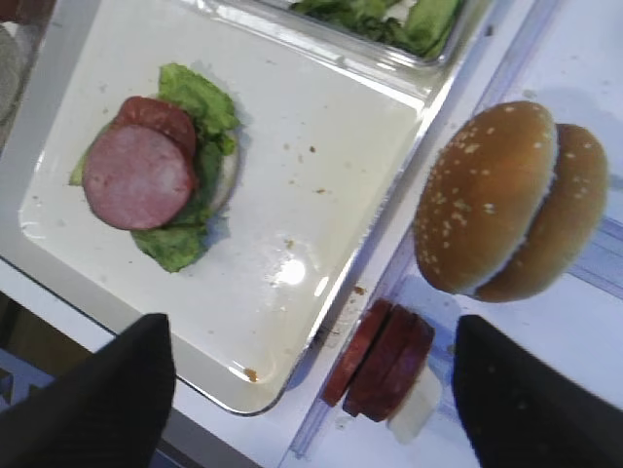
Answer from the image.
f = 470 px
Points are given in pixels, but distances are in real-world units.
**Next, the distance between the spot at pixel (37, 209) and the spot at pixel (406, 187).**
10.7 in.

**how far apart the spot at pixel (444, 334) and the spot at pixel (219, 260)**
6.0 in.

**Tell me the depth offset from the spot at pixel (406, 187) to the spot at pixel (37, 209).**
2.8 in.

**Is the spot at pixel (219, 260) at less than 7 in from the camera? Write 1 for yes and 0 for no.**
0

